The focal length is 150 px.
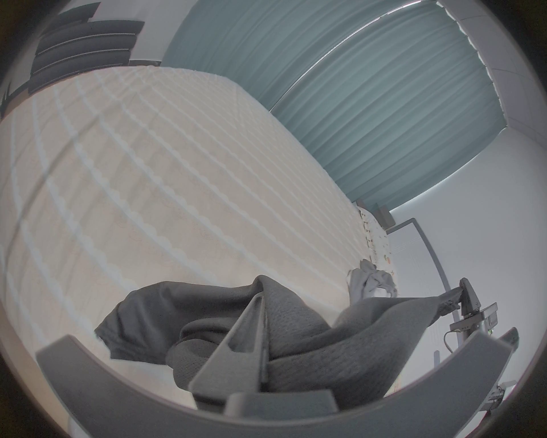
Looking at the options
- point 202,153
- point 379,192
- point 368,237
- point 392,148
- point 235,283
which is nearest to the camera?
point 235,283

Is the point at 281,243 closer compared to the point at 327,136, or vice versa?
the point at 281,243

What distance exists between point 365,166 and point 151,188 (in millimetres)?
1671

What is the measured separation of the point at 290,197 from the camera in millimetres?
501

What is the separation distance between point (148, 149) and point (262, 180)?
0.305m

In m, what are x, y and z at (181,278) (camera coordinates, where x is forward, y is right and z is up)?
(0.181, -0.128, -0.084)

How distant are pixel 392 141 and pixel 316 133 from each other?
29.86 inches

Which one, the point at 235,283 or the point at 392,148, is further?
the point at 392,148

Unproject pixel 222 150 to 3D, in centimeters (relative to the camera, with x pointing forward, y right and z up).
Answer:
(37.5, -13.9, 18.8)

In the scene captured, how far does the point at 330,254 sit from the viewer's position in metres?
0.502

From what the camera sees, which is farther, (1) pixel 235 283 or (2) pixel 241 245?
(2) pixel 241 245

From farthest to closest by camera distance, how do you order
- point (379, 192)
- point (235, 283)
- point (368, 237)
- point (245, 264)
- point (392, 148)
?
point (379, 192)
point (392, 148)
point (368, 237)
point (245, 264)
point (235, 283)

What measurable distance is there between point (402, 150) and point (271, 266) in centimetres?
168.7

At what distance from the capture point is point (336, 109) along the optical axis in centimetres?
108.2

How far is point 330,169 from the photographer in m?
1.453

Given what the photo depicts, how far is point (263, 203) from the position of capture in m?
0.389

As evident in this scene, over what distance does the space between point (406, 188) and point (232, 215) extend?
1.893 metres

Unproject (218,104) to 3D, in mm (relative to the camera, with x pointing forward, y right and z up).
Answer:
(509, -228, 486)

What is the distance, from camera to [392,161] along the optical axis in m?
1.182

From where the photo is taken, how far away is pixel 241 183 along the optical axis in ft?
1.202

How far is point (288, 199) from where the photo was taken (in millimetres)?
489

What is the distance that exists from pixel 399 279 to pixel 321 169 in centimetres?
109.3

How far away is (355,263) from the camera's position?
0.635 meters
